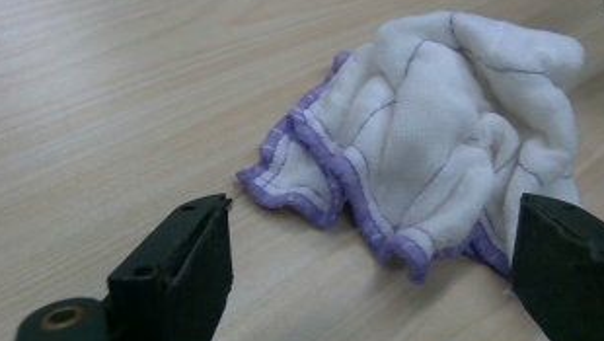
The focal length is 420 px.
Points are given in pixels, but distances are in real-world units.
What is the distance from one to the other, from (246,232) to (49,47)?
135 mm

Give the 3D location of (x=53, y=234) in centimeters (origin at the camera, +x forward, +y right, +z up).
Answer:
(14.8, -8.3, -2.2)

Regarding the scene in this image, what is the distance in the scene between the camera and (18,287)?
13.7cm

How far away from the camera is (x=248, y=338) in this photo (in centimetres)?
13.0

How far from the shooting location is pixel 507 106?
14.0cm

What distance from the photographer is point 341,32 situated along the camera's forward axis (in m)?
0.232

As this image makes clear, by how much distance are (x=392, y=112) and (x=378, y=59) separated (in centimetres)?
2.4

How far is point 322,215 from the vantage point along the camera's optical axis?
0.155 m

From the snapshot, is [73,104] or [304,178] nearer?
[304,178]

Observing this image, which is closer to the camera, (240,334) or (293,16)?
(240,334)

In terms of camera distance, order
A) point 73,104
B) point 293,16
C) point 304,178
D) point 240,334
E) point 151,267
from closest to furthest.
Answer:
point 151,267 < point 240,334 < point 304,178 < point 73,104 < point 293,16

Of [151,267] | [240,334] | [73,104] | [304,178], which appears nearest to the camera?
[151,267]

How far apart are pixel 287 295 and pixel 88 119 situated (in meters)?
0.111

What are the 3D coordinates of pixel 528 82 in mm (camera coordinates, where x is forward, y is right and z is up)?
(133, 74, 29)

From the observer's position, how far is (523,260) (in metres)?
0.085

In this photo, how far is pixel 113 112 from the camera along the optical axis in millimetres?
185

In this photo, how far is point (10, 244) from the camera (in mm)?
145

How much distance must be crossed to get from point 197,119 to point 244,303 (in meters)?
0.084

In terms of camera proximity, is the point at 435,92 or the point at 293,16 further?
the point at 293,16

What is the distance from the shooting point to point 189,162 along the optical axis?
171 millimetres

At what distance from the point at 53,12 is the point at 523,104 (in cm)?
22.1

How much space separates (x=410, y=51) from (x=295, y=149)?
57 mm

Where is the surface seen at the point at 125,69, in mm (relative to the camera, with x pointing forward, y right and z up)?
(201, -79, 46)
